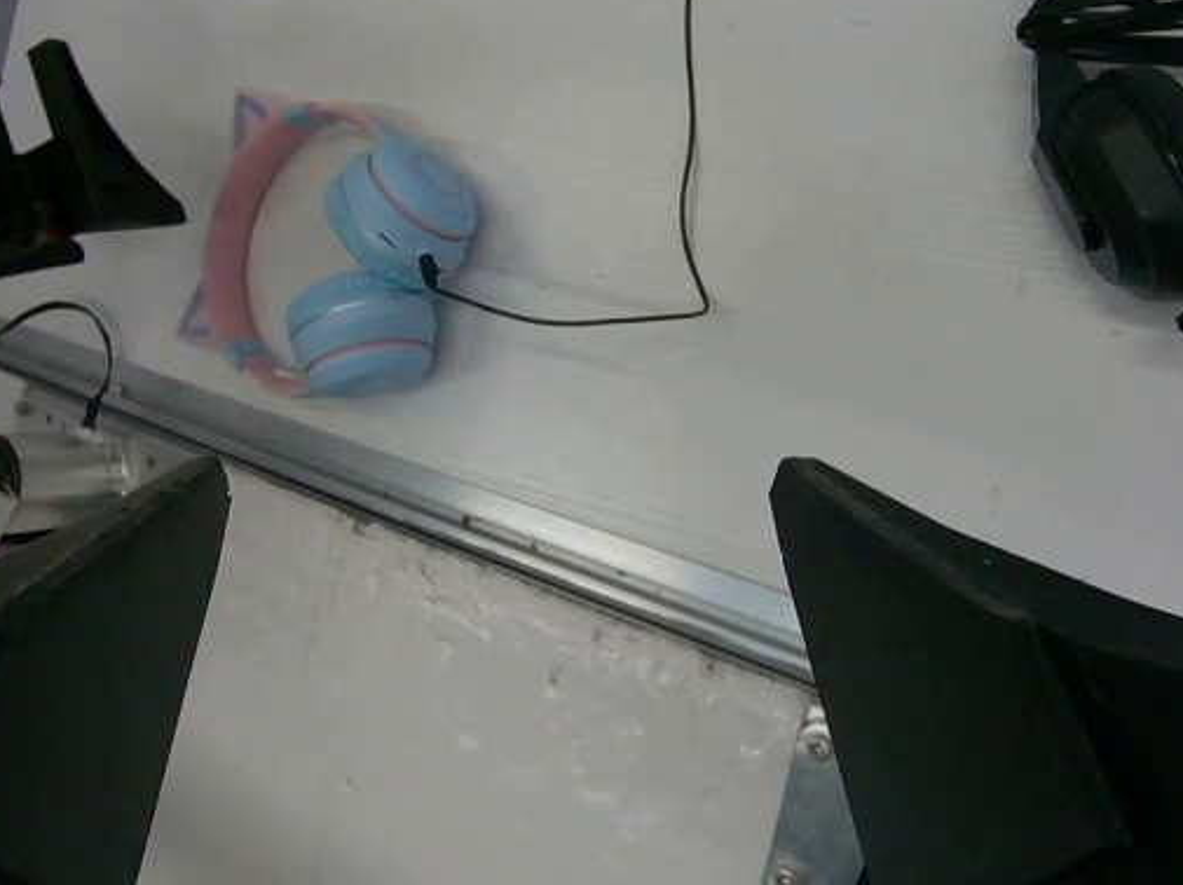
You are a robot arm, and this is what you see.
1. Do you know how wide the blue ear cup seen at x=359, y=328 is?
roughly 7.8 centimetres
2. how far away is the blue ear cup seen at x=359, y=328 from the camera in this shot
roughly 48.3 centimetres
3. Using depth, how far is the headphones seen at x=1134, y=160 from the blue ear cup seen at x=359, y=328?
roughly 34.5 centimetres
